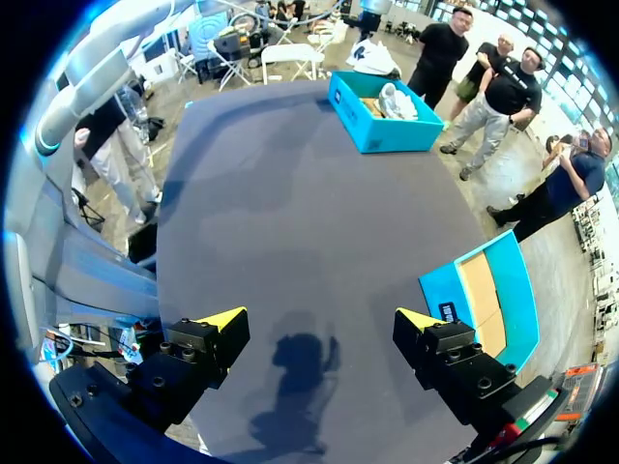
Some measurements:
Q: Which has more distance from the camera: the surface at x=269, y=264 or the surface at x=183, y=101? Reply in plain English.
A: The surface at x=183, y=101 is further.
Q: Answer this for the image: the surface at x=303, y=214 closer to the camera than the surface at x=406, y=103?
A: Yes.
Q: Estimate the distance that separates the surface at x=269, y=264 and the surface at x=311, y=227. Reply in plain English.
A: Just about 13.2 cm.
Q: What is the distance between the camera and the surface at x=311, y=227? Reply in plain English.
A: Close to 48.4 cm.
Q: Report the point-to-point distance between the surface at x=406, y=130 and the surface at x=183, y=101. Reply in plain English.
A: Close to 313.3 cm.
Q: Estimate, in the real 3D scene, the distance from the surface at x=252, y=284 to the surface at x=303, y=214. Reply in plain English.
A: 20.6 cm or so.
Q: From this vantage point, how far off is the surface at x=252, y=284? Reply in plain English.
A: Estimated at 41.8 cm.
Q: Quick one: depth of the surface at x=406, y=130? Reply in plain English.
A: Around 53.3 cm.
